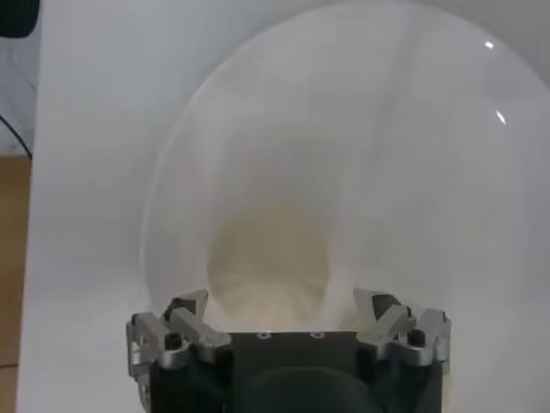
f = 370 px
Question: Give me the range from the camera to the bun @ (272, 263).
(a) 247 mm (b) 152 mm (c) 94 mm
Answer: (a)

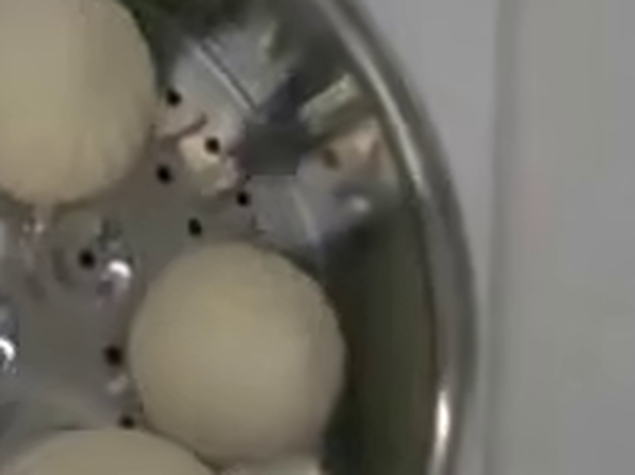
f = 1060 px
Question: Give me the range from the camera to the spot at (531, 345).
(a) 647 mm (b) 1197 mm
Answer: (a)

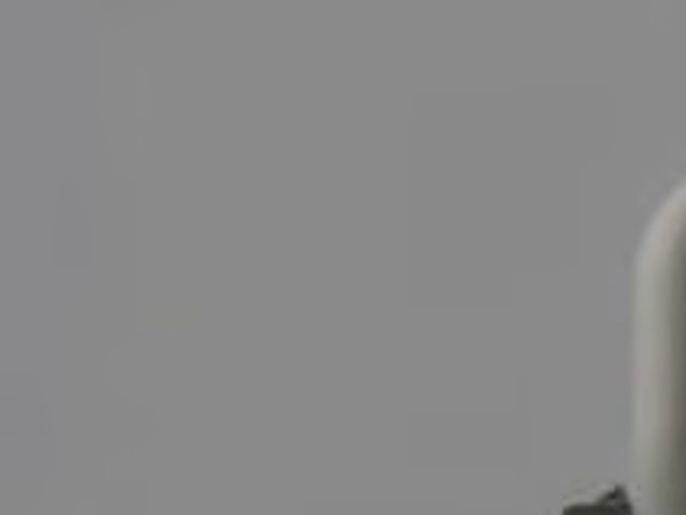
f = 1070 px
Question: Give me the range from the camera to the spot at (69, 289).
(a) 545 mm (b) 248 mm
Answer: (a)

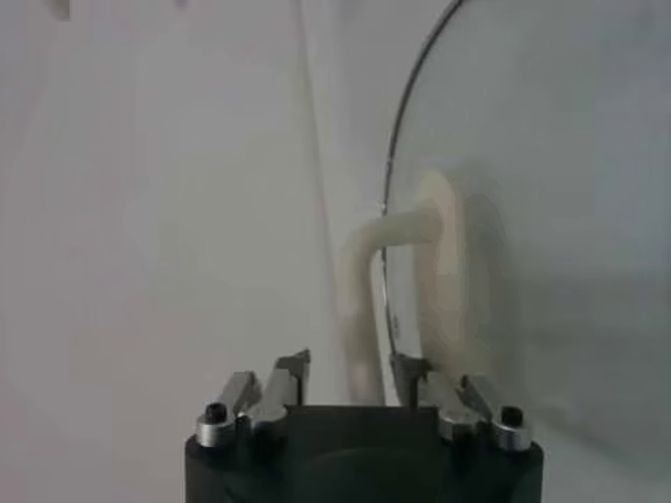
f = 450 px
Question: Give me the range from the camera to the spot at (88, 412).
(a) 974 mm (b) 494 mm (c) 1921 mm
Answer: (b)

